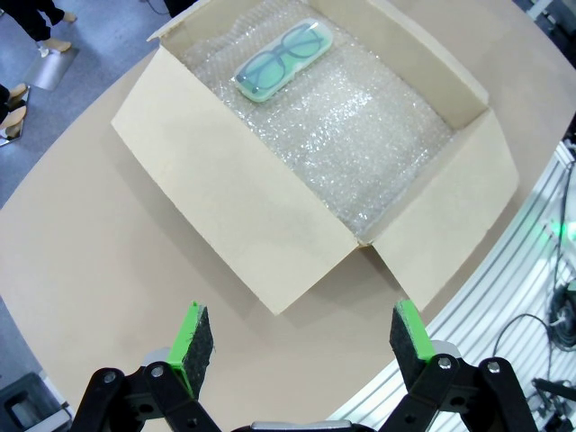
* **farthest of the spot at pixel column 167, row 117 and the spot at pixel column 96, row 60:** the spot at pixel column 96, row 60
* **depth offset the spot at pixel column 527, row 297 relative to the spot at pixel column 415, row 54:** 17.4 cm
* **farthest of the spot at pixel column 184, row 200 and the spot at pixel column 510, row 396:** the spot at pixel column 184, row 200
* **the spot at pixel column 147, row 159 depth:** 38.1 cm
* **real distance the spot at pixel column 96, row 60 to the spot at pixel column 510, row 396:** 200.5 cm
